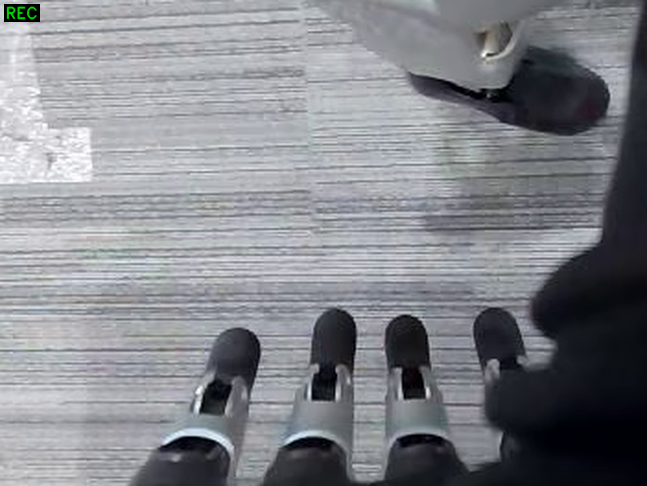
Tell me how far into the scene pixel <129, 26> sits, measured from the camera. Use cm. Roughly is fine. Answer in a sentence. It's roughly 60 centimeters from the lens.
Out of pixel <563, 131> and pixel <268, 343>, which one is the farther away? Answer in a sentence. It would be pixel <268, 343>.
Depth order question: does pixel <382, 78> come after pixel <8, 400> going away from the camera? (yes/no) no
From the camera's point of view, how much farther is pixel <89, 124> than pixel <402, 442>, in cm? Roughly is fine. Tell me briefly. Looks like 44 centimeters.
